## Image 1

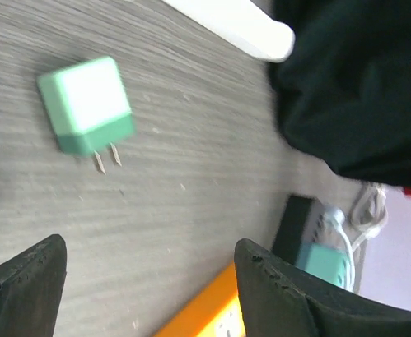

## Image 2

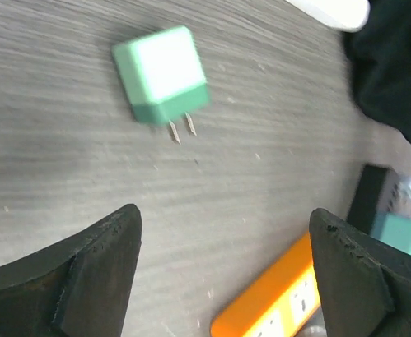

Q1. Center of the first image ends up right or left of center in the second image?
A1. Right

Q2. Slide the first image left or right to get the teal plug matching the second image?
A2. Right

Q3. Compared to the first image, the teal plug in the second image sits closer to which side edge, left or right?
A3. Right

